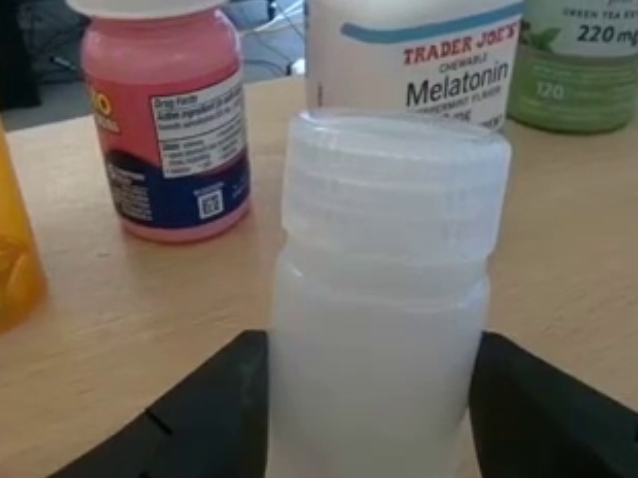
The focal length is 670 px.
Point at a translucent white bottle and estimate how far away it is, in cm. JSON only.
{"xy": [396, 178], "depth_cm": 9.0}
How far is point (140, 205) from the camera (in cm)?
17.6
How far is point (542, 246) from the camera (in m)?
0.180
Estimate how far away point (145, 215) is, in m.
0.178
